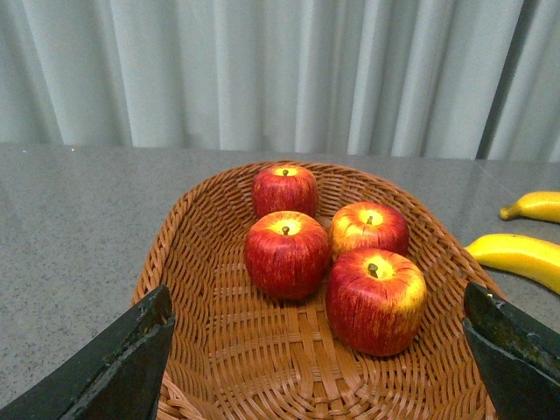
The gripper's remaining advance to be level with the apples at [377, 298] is 0.08 meters.
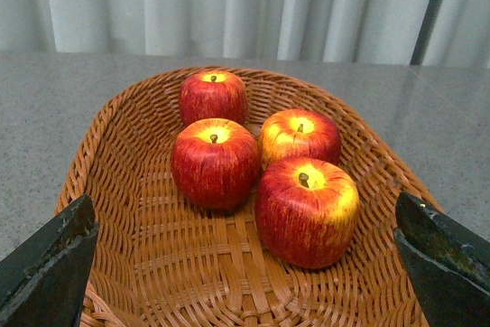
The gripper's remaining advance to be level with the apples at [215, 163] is 0.13 meters.
